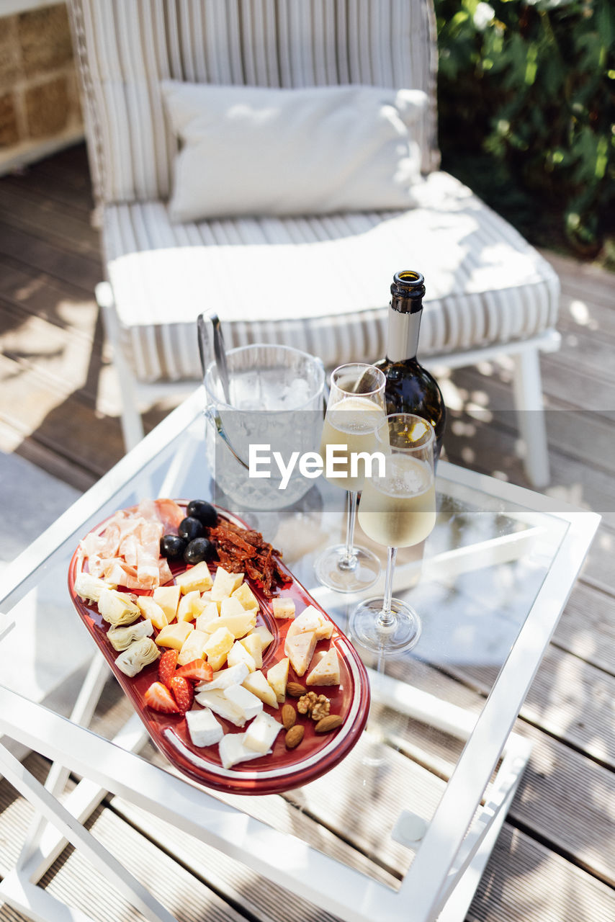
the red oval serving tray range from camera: 0.96 meters
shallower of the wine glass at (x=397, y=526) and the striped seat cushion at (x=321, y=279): the wine glass
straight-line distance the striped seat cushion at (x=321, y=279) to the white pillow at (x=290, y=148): 0.23 meters
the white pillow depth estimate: 1.70 meters
